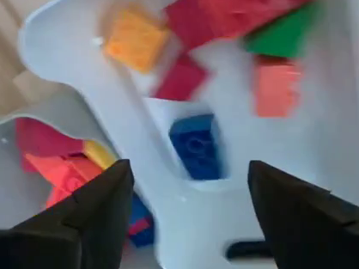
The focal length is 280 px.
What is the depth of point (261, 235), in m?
0.209
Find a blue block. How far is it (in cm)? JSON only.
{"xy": [195, 147], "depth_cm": 20.9}
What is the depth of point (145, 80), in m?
0.208
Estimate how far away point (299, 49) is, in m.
0.150
